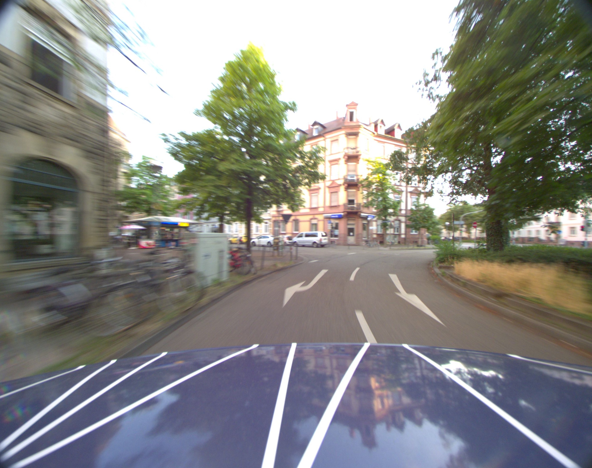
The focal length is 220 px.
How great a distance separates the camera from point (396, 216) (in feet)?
107

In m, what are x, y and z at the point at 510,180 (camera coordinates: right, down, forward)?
(6.43, -1.59, 6.51)

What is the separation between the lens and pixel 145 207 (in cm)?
2662

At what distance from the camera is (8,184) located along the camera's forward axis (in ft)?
17.6

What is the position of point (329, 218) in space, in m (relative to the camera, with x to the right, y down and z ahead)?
(4.70, -2.18, 30.23)

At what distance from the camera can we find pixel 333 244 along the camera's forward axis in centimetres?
2584

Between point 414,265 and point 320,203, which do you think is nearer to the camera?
point 414,265

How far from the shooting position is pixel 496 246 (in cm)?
1211

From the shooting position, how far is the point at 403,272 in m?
9.89

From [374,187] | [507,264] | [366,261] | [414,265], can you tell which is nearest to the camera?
[507,264]

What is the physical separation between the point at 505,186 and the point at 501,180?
1.27ft

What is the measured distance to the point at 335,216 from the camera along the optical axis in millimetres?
29133

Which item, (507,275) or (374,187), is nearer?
(507,275)

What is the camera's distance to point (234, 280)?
24.6ft

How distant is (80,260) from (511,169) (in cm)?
1390

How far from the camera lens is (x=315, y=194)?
32.1 m

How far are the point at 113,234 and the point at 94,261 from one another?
5.30 ft

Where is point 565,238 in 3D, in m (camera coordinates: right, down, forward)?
(49.58, 0.90, 40.01)

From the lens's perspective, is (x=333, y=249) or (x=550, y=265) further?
(x=333, y=249)

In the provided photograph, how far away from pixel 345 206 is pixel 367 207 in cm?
329

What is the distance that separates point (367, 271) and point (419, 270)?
281 centimetres

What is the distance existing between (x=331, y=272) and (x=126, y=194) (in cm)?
954

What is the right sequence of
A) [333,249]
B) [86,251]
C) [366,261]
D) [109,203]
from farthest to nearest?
[333,249]
[366,261]
[109,203]
[86,251]
